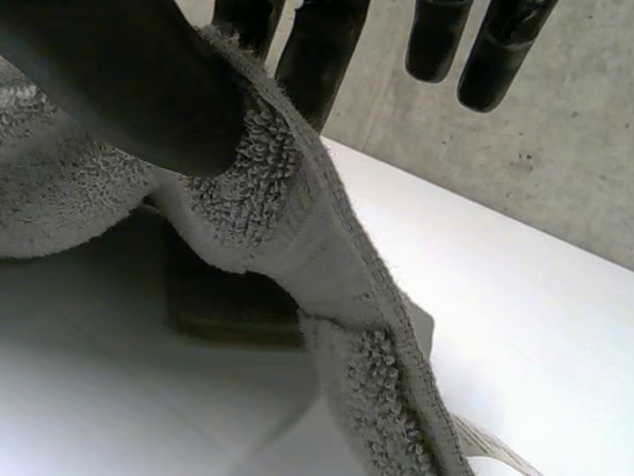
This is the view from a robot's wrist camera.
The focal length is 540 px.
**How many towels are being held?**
There is one towel being held.

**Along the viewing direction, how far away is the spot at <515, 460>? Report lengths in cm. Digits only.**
31.9

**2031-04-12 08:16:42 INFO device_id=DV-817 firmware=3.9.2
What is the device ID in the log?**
The device ID in the log is DV-817.

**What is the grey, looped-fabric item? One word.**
Towel

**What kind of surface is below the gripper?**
It is a smooth white surface, like a tabletop.

